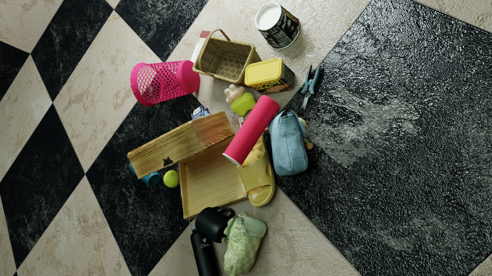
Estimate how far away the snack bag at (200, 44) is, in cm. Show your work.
Opposite edges: (206, 30), (191, 61)
Real size ≈ 14.2 cm
Size in the image = √((206 - 191)² + (61 - 30)²) = 34 px
Focal length ≈ 350 px
Distance from the camera = focal length · real size / size in the image = 350 · 14.2 / 34 = 146.2 cm
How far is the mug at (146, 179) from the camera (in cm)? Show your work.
Opposite edges: (129, 169), (160, 178)
Real size ≈ 13.0 cm
Size in the image = √((160 - 129)² + (178 - 169)²) = 32 px
Distance from the camera = focal length · real size / size in the image = 350 · 13.0 / 32 = 142.2 cm
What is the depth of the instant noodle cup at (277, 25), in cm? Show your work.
Opposite edges: (259, 9), (293, 42)
Real size ≈ 16.3 cm
Size in the image = √((293 - 259)² + (42 - 9)²) = 47 px
Distance from the camera = focal length · real size / size in the image = 350 · 16.3 / 47 = 121.4 cm
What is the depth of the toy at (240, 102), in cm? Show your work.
Opposite edges: (229, 85), (251, 109)
Real size ≈ 11.2 cm
Size in the image = √((251 - 229)² + (109 - 85)²) = 33 px
Distance from the camera = focal length · real size / size in the image = 350 · 11.2 / 33 = 118.8 cm
